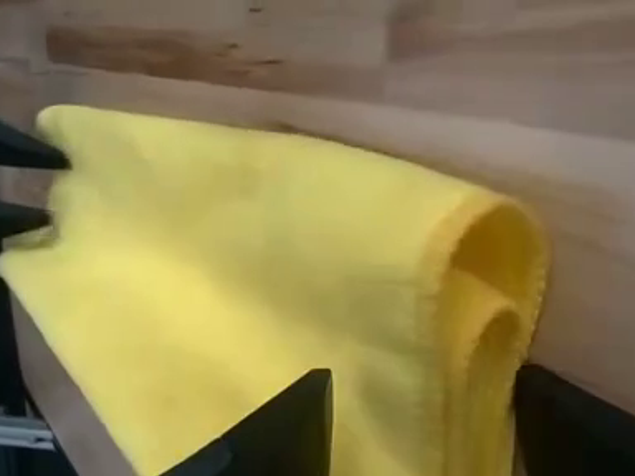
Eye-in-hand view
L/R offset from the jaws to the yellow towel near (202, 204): Left by 0.066 m.
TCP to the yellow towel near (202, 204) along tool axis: 0.072 m.
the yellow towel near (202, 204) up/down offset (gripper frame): Up by 0.025 m.
